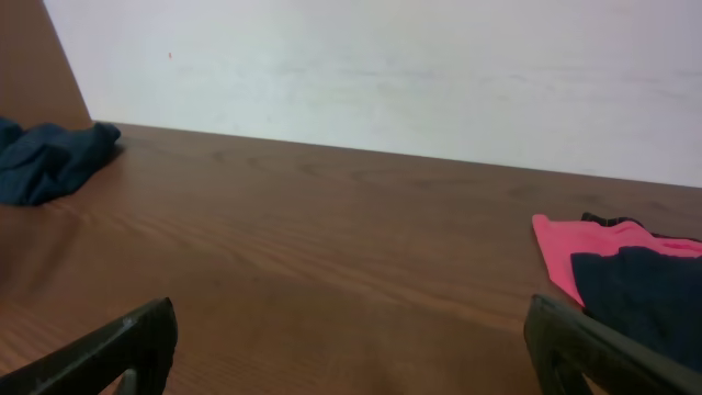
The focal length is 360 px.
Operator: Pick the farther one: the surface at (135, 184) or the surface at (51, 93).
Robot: the surface at (51, 93)
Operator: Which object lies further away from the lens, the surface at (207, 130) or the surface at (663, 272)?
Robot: the surface at (207, 130)
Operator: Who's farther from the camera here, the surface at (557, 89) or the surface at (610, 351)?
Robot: the surface at (557, 89)
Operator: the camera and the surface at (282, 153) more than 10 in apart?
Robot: yes
